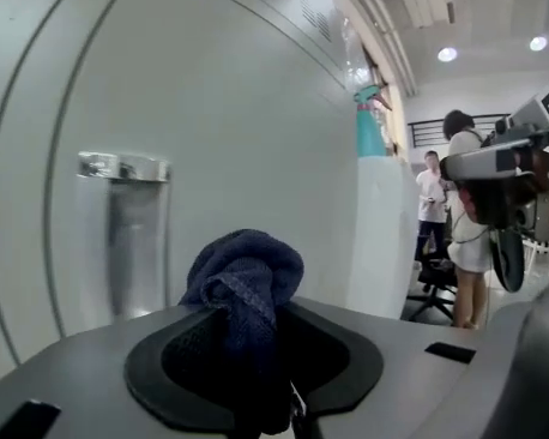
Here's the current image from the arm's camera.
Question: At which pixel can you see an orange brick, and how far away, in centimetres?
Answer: not in view

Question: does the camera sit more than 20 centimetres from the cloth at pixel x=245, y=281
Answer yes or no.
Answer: no

